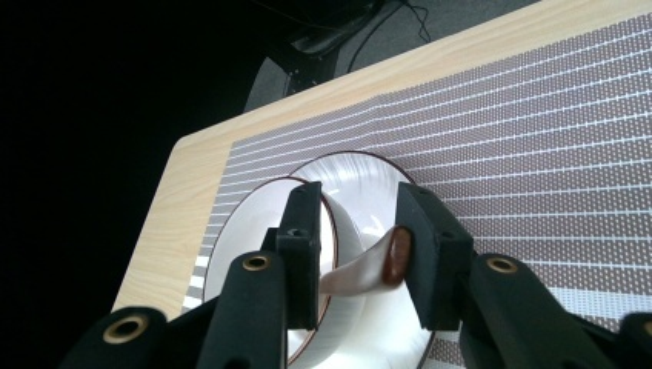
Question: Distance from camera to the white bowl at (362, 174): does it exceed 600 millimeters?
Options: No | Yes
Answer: No

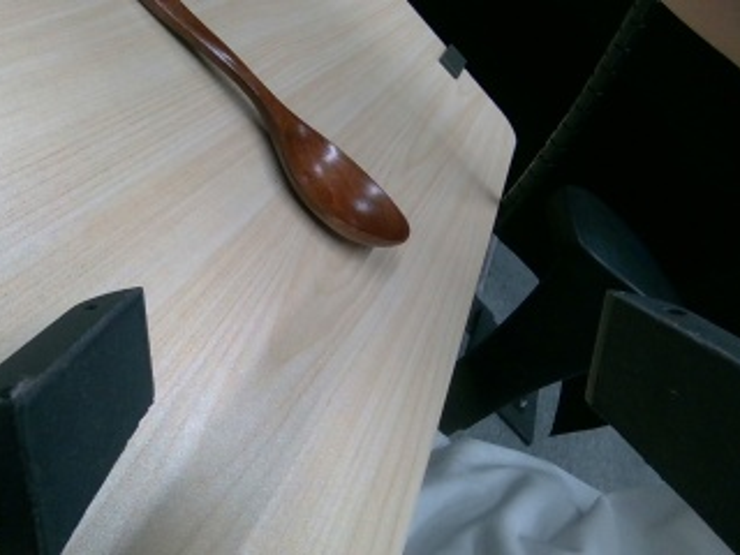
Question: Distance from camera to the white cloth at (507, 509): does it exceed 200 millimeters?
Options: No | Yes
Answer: Yes

